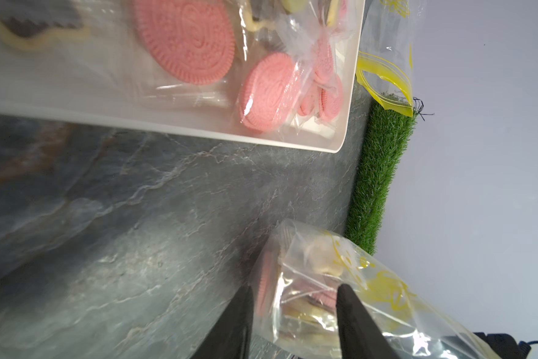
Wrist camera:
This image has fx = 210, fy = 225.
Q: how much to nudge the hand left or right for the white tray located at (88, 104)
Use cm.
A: left: 7.3 centimetres
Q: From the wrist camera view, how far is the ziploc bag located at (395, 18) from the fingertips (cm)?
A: ~37.5 centimetres
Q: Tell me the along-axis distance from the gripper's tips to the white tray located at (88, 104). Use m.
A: ~0.016 metres
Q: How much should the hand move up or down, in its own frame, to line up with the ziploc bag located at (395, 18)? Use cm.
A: up: 15.1 centimetres
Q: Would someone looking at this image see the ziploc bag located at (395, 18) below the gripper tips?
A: no
